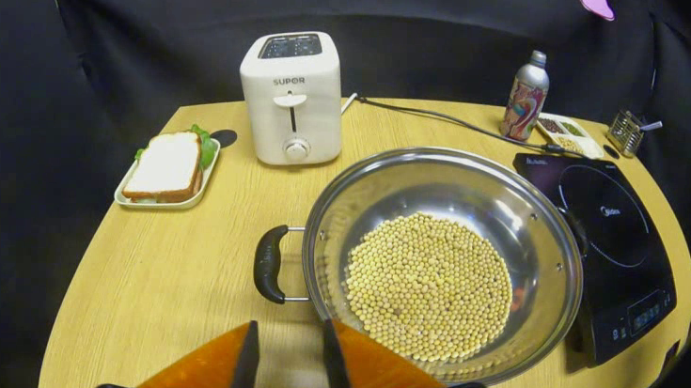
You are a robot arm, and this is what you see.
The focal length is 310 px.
(1) What's the as-the-crow-flies distance from the spot at pixel (464, 88) to the spot at pixel (107, 363)? (Unit: centimeters) Roughly is fine.
Solution: 83cm
(2) What's the as-the-crow-flies distance from the spot at pixel (541, 135) to the pot at pixel (443, 263)? (Unit: centimeters) Roughly is fine.
Solution: 41cm
(3) What's the as-the-crow-flies distance from the spot at pixel (166, 204) to the worktop at pixel (151, 289)? (Unit: centimeters) Roughly is fine.
Solution: 13cm
(4) What's the as-the-crow-flies distance from the spot at pixel (358, 349) to the spot at pixel (498, 119)? (Unit: centimeters) Roughly is fine.
Solution: 57cm
(5) Which is nearer to us in this shot, the worktop at pixel (151, 289) or the spot at pixel (166, 204)?
Solution: The worktop at pixel (151, 289)
